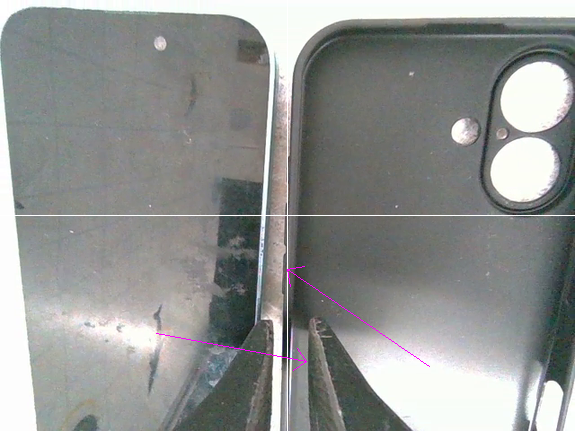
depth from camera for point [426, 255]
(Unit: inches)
3.8 inches
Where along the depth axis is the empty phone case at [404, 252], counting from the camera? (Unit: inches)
3.9 inches
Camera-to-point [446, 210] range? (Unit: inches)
3.7 inches
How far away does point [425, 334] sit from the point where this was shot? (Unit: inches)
4.0 inches
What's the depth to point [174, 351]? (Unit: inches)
4.3 inches
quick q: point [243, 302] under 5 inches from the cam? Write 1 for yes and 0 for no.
1
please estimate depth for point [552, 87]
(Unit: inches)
3.4 inches
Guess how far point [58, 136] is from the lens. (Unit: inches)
4.0 inches
